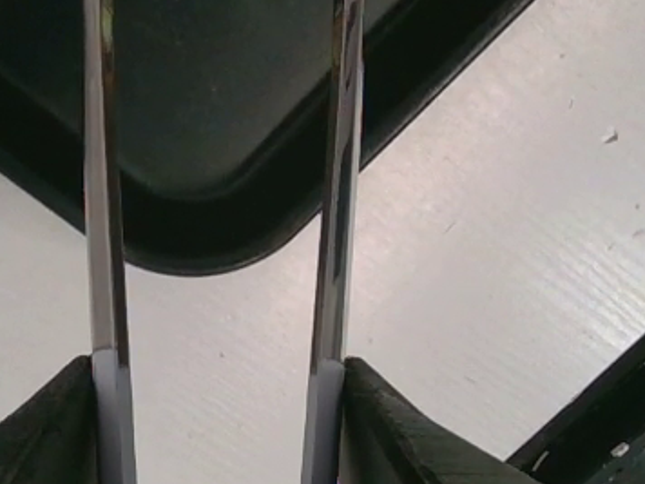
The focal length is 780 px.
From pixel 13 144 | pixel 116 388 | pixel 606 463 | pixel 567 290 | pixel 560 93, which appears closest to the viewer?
pixel 116 388

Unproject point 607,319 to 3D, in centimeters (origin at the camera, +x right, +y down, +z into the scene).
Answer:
(10.0, 2.8, 29.0)

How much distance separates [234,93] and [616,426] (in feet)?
0.66

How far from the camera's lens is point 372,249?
10.20 inches

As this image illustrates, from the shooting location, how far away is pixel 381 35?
8.91 inches

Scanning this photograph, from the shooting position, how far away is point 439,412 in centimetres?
29.5

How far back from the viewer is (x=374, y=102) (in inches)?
8.72

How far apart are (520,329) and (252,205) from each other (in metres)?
0.11

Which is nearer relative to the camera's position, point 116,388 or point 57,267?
point 116,388

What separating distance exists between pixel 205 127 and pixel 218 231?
0.100 ft

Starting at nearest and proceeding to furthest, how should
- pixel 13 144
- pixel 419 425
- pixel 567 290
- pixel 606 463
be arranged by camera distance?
pixel 419 425, pixel 13 144, pixel 567 290, pixel 606 463

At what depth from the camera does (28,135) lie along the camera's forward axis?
208 mm

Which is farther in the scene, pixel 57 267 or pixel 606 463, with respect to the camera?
pixel 606 463

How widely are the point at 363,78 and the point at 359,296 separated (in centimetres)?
7.6

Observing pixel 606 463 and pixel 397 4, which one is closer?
pixel 397 4

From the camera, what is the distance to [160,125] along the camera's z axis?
0.23 meters

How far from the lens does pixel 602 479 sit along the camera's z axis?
0.32m

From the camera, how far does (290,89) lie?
22.9 cm

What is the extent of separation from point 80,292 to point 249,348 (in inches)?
2.39

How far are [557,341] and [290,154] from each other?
0.414ft

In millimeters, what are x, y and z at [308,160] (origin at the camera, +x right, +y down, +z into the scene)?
(-5, -23, 228)

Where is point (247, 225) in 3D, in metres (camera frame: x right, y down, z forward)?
(-0.023, -0.005, 0.229)

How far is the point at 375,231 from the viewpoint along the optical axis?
0.840ft
